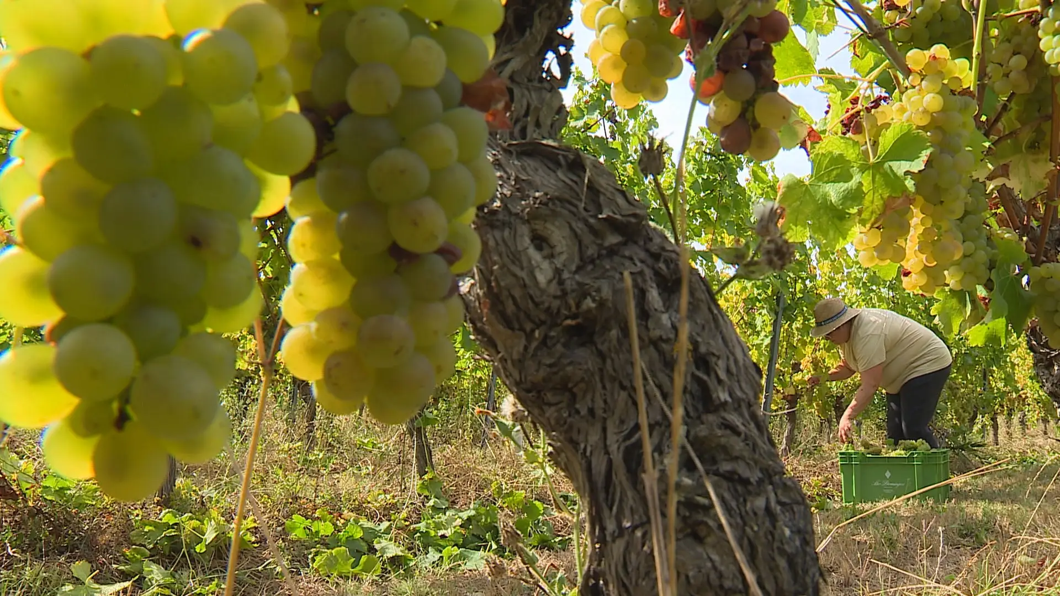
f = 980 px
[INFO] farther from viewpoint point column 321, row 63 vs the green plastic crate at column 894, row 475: The green plastic crate at column 894, row 475
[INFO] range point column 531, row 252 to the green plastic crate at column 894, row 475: 358 cm
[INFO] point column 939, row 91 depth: 214 cm
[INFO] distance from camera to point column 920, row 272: 226 cm
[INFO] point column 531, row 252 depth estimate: 171 cm
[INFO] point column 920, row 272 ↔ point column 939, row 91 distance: 41 cm
